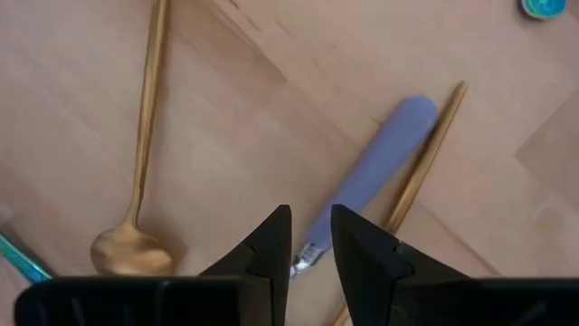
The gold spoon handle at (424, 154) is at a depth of 13.8 cm.
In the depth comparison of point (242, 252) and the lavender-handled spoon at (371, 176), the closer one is point (242, 252).
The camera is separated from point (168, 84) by 14.1 cm.
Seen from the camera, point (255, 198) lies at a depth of 14.2 cm.
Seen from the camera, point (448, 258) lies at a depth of 14.1 cm.
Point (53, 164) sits 14.3 cm from the camera.
